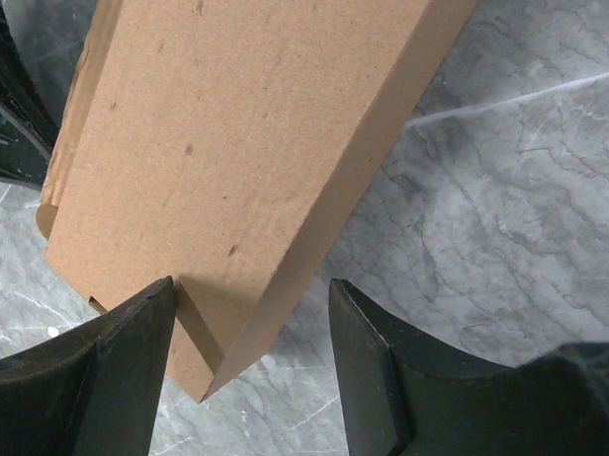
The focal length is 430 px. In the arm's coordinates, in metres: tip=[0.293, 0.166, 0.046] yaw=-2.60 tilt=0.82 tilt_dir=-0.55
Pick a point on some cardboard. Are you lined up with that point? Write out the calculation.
Cardboard: at (242, 106)
Spot straight below the gripper: (253, 288)
Offset right in the picture ~ 0.003 m
Offset up in the picture ~ 0.060 m
Picture right, in the arm's axes = (cos(yaw), sin(yaw)) = (cos(-2.60), sin(-2.60)) = (-0.857, -0.516)
Picture up, in the arm's axes = (-sin(yaw), cos(yaw)) = (0.516, -0.857)
Move = offset right * picture right + offset up * picture up = 0.003 * (-0.857, -0.516) + 0.060 * (0.516, -0.857) = (0.028, -0.053) m
Goal = tip + move = (0.293, 0.166) + (0.028, -0.053) = (0.321, 0.113) m
Distance to move = sqrt(0.028**2 + (-0.053)**2) = 0.060 m
Lined up (within 0.02 m)? 0.060 >= 0.02, so no
